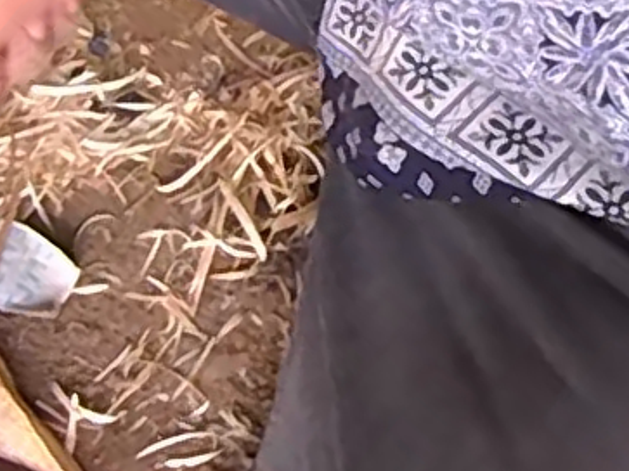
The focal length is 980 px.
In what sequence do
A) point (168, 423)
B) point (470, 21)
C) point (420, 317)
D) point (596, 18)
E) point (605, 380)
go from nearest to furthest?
point (596, 18) < point (470, 21) < point (605, 380) < point (420, 317) < point (168, 423)

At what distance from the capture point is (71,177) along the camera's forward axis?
51.2cm

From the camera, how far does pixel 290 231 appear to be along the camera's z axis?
1.651ft

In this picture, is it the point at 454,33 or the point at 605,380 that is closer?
the point at 454,33

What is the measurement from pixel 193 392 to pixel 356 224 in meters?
0.15

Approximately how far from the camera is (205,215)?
1.679ft

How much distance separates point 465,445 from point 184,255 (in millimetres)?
219

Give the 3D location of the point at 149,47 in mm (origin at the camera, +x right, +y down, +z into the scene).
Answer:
(-92, -105, 541)

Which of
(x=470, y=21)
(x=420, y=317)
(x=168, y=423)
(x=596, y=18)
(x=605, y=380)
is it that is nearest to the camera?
(x=596, y=18)

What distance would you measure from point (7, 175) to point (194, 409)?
0.519 feet

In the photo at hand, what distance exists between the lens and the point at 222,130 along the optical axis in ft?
1.69

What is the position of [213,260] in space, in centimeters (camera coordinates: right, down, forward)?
(-5.2, 1.3, 50.2)

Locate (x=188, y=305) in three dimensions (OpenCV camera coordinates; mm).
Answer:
(-64, 35, 497)

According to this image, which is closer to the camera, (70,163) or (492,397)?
(492,397)

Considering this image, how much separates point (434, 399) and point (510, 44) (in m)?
0.13

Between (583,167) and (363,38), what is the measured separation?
91mm

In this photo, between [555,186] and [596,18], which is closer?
[596,18]

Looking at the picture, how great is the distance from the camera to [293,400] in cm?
39.6

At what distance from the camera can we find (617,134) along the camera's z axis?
0.26 meters

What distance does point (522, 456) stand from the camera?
317 millimetres

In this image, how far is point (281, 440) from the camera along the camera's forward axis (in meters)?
0.40

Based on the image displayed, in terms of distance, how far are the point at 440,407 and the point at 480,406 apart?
0.048ft

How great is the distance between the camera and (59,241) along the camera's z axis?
1.677 feet
